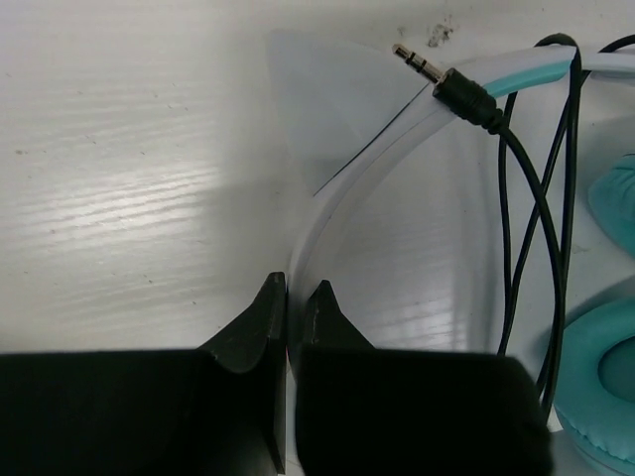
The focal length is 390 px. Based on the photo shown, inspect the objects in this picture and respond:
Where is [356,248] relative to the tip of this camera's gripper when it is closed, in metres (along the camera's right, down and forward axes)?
(0.023, -0.014, 0.021)

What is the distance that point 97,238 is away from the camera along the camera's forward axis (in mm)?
154

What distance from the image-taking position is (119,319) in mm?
163

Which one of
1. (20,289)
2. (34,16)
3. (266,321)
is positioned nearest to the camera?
(266,321)

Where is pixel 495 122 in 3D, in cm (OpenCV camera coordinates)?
(4.7, -3.2, 10.2)

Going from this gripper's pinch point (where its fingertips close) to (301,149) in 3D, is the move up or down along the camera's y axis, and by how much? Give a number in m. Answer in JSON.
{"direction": "up", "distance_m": 0.054}

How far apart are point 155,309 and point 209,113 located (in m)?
0.084

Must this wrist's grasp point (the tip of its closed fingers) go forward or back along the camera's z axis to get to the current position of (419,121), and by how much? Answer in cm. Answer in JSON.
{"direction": "back", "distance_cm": 4.8}

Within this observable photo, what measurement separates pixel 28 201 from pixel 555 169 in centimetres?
22.1

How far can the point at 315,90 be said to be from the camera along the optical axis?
0.153 meters

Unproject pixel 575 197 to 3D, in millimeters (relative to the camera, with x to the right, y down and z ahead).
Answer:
(121, -21, 181)

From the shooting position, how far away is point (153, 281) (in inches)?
6.34

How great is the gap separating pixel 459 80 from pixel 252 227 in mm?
96

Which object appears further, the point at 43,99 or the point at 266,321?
the point at 43,99

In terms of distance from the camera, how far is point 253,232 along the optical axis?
0.533ft

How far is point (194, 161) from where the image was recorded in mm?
152

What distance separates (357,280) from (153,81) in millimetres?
114

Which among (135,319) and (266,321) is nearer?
(266,321)

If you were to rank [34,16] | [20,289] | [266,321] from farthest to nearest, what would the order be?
[20,289], [34,16], [266,321]

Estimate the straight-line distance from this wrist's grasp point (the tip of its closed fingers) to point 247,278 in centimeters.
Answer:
2.9

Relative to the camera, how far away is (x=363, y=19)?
0.149 meters

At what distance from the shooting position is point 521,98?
166 mm

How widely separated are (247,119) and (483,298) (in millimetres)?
135

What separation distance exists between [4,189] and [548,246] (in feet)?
0.727

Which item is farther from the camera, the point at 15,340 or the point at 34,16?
the point at 15,340

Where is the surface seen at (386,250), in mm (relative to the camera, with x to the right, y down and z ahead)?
(31, 4, 173)

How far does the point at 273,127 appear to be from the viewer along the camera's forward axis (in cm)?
15.4
